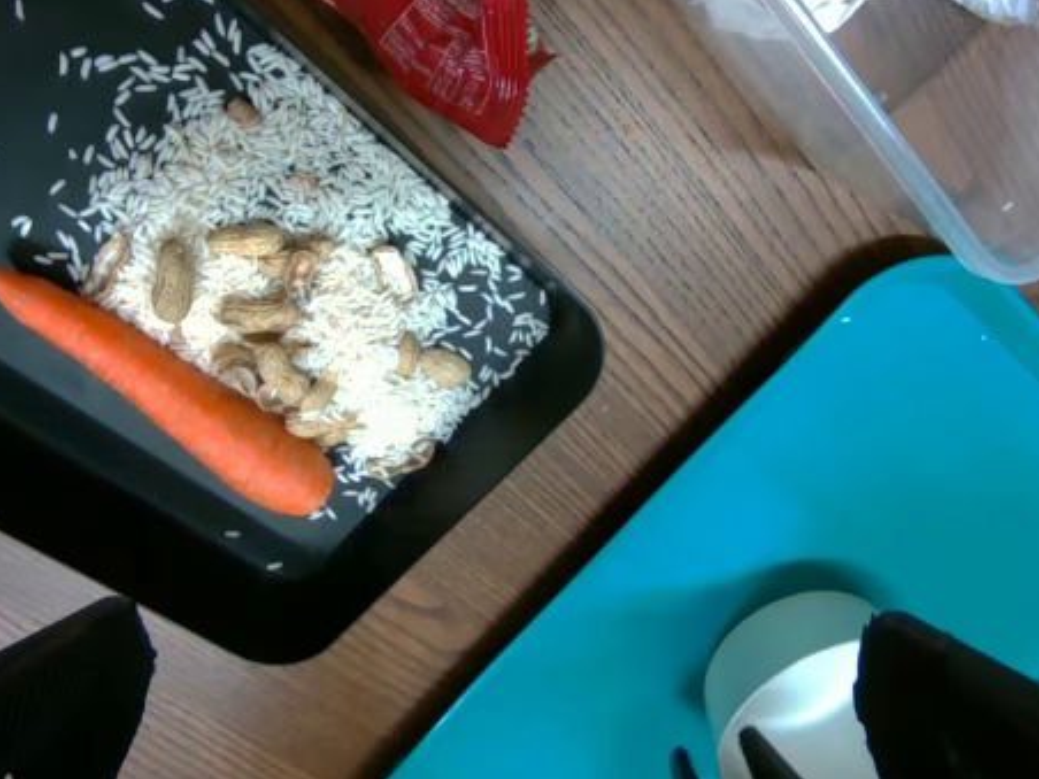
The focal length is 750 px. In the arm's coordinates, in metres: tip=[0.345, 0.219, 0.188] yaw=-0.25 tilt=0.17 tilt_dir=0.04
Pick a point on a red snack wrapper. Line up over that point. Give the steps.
Red snack wrapper: at (440, 12)
Where the gripper would land: (420, 258)
Error right in the picture ≈ 0.006 m
Error up in the picture ≈ 0.078 m
Picture right, in the arm's axes = (cos(yaw), sin(yaw)) = (cos(-0.25), sin(-0.25)) = (0.969, -0.247)
Picture up, in the arm's axes = (-sin(yaw), cos(yaw)) = (0.247, 0.969)
Move = error right * picture right + error up * picture up = 0.006 * (0.969, -0.247) + 0.078 * (0.247, 0.969) = (0.025, 0.074) m
Target = tip + move = (0.345, 0.219) + (0.025, 0.074) = (0.370, 0.293) m
Distance to move = sqrt(0.025^2 + 0.074^2) = 0.078 m
Already lined up (within 0.02 m)? 0.078 >= 0.02, so no
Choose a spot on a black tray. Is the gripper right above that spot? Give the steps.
Black tray: at (5, 433)
Where the gripper would land: (420, 258)
Error right in the picture ≈ -0.152 m
Error up in the picture ≈ -0.060 m
Picture right, in the arm's axes = (cos(yaw), sin(yaw)) = (cos(-0.25), sin(-0.25)) = (0.969, -0.247)
Picture up, in the arm's axes = (-sin(yaw), cos(yaw)) = (0.247, 0.969)
Move = error right * picture right + error up * picture up = -0.152 * (0.969, -0.247) + (-0.060) * (0.247, 0.969) = (-0.162, -0.021) m
Target = tip + move = (0.345, 0.219) + (-0.162, -0.021) = (0.183, 0.198) m
Distance to move = sqrt((-0.162)^2 + (-0.021)^2) = 0.163 m
Lined up (within 0.02 m)? 0.163 >= 0.02, so no
